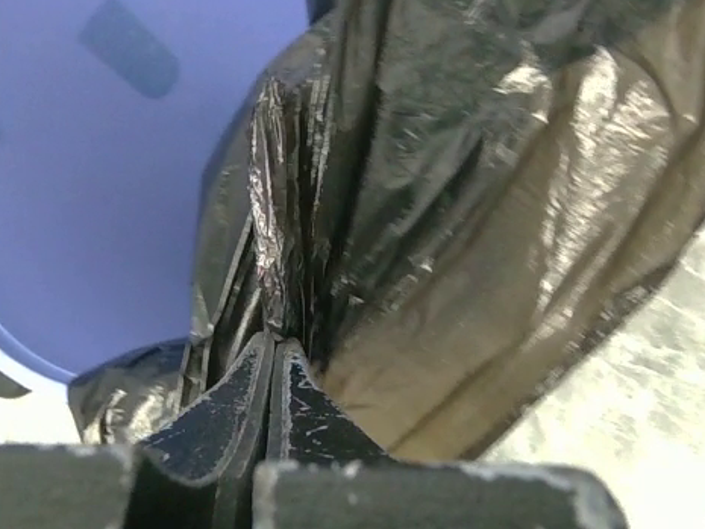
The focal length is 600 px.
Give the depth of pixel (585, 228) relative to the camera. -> About 14.6cm from the camera.
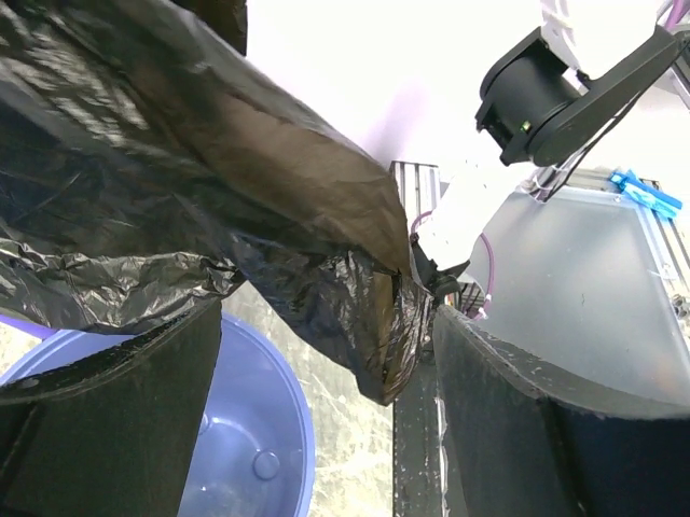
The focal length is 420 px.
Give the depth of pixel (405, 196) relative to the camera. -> About 80.9cm from the camera.
